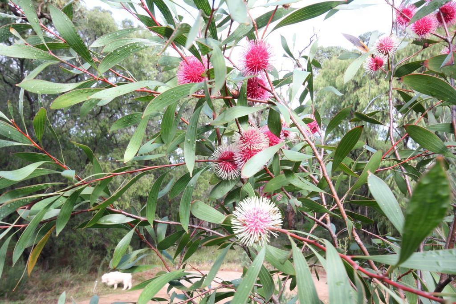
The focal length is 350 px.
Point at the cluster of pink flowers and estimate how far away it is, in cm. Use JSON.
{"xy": [244, 150], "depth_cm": 43.6}
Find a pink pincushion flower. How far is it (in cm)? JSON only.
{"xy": [255, 220], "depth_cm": 36.8}
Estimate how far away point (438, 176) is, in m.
0.189
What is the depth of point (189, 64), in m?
0.459
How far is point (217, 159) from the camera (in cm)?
46.9
